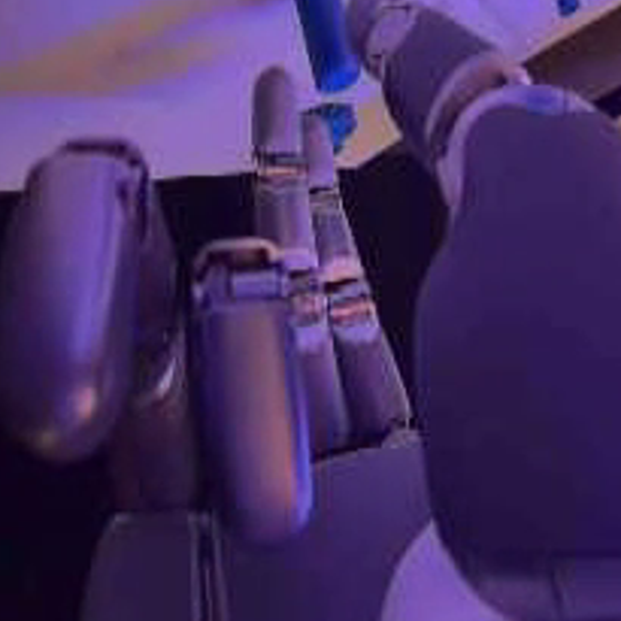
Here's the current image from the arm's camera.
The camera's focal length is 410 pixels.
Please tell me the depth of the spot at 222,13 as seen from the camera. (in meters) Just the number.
0.145
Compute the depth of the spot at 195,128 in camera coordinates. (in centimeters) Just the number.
22.7
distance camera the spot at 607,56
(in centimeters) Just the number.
33.4
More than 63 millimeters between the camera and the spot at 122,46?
yes
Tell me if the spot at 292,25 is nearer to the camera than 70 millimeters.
no
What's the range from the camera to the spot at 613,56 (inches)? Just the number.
13.4
